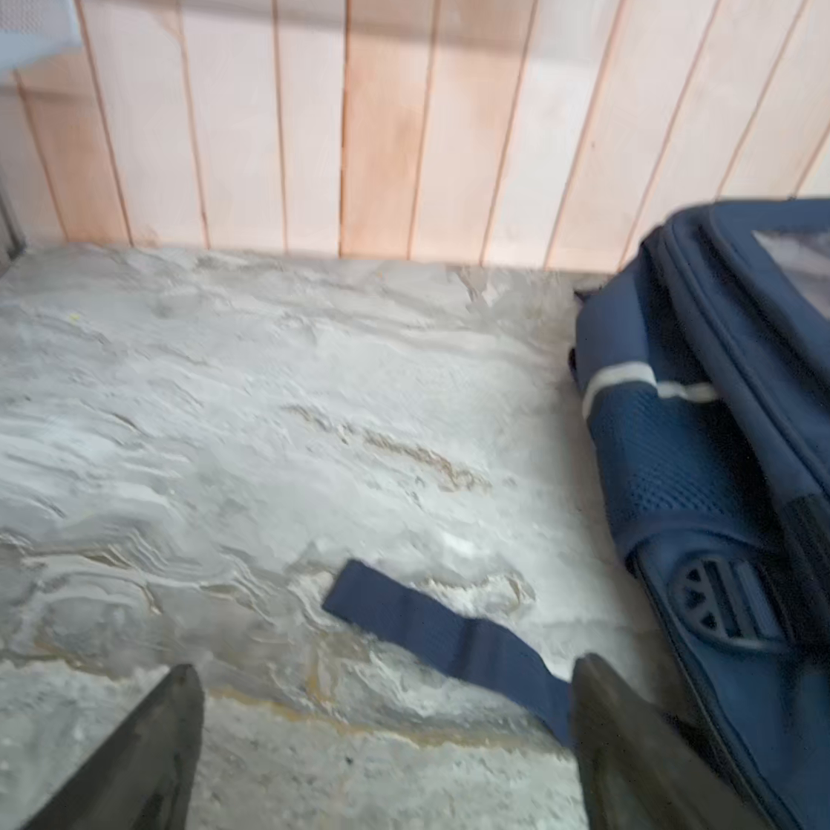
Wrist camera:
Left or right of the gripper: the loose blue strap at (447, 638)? right
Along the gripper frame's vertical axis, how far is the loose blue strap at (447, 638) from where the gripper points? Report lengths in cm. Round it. 8 cm down
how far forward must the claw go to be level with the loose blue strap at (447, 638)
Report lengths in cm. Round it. approx. 7 cm
